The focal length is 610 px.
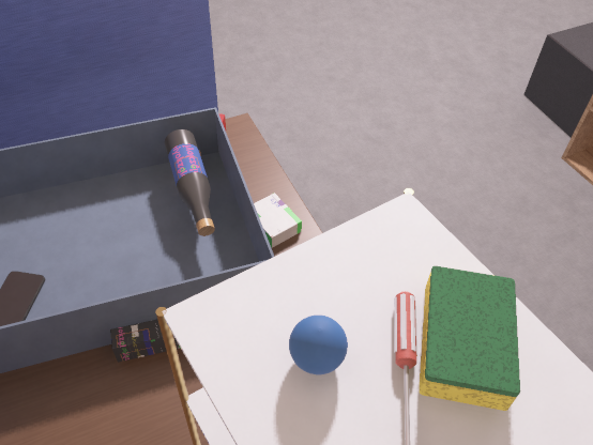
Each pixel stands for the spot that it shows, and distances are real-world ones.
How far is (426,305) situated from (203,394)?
258 mm

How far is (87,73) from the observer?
57.07 inches

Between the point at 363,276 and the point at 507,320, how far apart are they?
11.8 centimetres

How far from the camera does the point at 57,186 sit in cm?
123.0

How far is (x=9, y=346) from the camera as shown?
0.921 meters

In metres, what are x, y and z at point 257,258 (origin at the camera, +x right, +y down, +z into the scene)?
(-0.073, 0.067, 1.127)

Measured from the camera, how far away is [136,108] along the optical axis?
158.2cm

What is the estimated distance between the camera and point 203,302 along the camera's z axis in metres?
0.488

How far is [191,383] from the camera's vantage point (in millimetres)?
966

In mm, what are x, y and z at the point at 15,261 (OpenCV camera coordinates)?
(-516, 72, 1106)

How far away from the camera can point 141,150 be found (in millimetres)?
1236

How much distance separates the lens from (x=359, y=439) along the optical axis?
0.420 metres

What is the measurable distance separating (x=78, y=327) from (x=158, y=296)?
0.134 m

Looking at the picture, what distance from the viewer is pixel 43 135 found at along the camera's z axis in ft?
4.982

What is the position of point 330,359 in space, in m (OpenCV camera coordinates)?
(0.023, 0.096, 0.423)
